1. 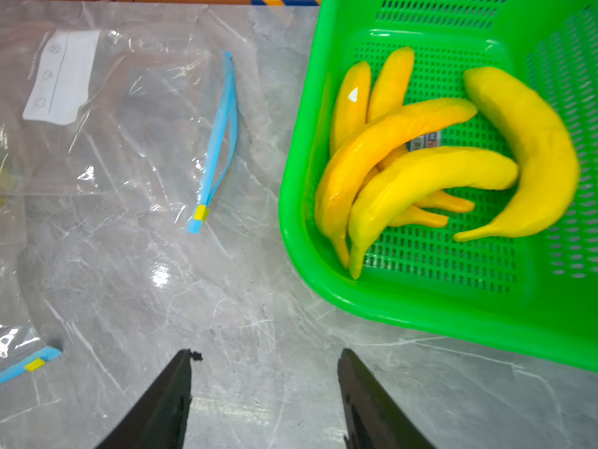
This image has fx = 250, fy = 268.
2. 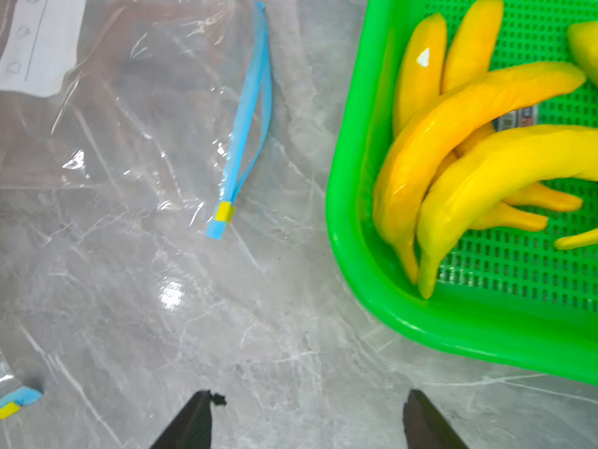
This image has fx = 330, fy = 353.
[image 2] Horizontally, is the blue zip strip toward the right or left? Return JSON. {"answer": "left"}
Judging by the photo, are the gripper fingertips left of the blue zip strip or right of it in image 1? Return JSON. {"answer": "right"}
